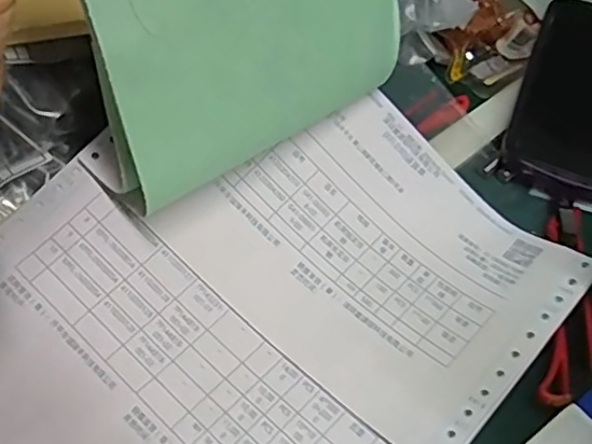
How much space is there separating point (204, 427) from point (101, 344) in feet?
0.22

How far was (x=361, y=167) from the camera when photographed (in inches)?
13.55

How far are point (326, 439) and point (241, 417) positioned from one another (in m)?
0.04

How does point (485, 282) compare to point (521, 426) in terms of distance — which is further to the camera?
point (485, 282)

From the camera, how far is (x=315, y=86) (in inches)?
11.79

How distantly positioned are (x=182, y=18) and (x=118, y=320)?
0.494ft

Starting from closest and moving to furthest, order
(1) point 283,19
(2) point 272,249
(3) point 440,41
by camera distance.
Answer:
(1) point 283,19 < (2) point 272,249 < (3) point 440,41

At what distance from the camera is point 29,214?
0.33 meters

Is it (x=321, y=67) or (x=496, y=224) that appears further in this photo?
(x=496, y=224)

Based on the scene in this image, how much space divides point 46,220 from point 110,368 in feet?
0.28

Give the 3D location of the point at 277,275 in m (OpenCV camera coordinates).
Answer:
(-0.009, 0.028, 0.327)

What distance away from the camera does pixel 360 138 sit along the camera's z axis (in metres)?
0.34

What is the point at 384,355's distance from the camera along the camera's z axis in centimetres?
30.1

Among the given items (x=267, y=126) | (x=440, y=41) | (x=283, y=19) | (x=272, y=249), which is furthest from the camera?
(x=440, y=41)

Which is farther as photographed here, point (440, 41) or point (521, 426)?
point (440, 41)

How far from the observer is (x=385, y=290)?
322mm

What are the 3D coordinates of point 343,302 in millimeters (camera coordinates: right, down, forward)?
(24, 41, 319)

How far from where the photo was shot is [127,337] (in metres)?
0.31

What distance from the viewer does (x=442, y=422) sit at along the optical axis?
0.27 meters

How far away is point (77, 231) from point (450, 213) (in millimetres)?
196

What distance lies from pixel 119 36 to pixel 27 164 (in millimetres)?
136

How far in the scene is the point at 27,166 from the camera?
1.131 feet

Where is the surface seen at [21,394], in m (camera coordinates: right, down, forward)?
(-0.127, 0.080, 0.296)
